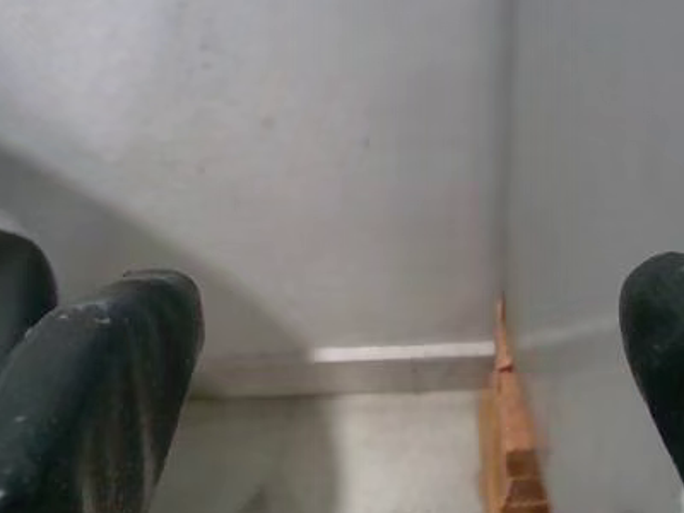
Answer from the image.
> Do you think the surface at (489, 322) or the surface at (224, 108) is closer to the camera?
surface at (224, 108)
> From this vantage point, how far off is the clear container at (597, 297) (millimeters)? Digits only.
no clear container in view
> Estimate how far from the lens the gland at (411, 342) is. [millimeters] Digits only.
not visible
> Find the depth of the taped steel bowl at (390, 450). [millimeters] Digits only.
no taped steel bowl in this image
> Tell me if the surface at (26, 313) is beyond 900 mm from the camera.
no
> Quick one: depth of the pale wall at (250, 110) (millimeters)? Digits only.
668
